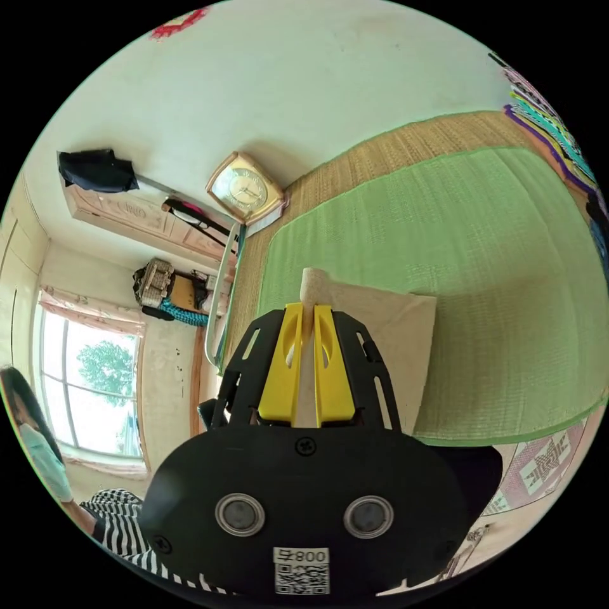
<question>Find the depth of pixel (356, 362). Measure in centimetres. Answer in a sentence.</question>
<answer>It's about 7.8 centimetres away.</answer>
<question>How far is pixel (356, 362) from pixel (232, 236)? Measure in centimetres. Tell me briefly.</question>
<answer>102.9 centimetres</answer>
<question>Please tell me the depth of pixel (285, 184) as seen from the camera. Measure in centimetres. Tell me briefly.</question>
<answer>75.2 centimetres, roughly.</answer>
<question>Measure the straight-line distance from pixel (269, 189) to pixel (354, 200). Measure in centimetres. Answer in a sentence.</question>
<answer>They're about 43.2 centimetres apart.</answer>
<question>Who's farther from the camera here, pixel (461, 279) or pixel (366, 394)? Answer in a sentence.</question>
<answer>It would be pixel (461, 279).</answer>
<question>Distance between pixel (285, 184) and pixel (366, 394) please
Measure in centimetres. Tell me briefly.</question>
<answer>95.0 centimetres or so.</answer>
<question>How far from the camera would you say pixel (354, 200) is? Measure in centimetres. Tell me briefly.</question>
<answer>About 47.8 centimetres.</answer>
<question>Distance to pixel (232, 236) exceeds distance to pixel (269, 189) by how much? Measure in centimetres. Tell me briefly.</question>
<answer>About 21.0 centimetres.</answer>
